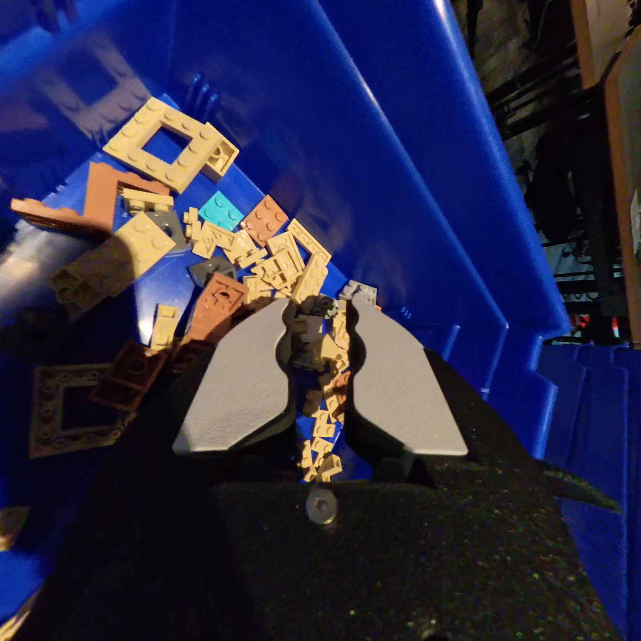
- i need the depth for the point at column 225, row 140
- 4.9 inches.
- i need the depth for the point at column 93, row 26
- 2.8 inches.
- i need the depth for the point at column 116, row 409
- 4.5 inches.
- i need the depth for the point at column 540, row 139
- 59.7 inches.
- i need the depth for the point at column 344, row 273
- 7.0 inches.
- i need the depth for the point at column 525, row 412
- 4.9 inches.
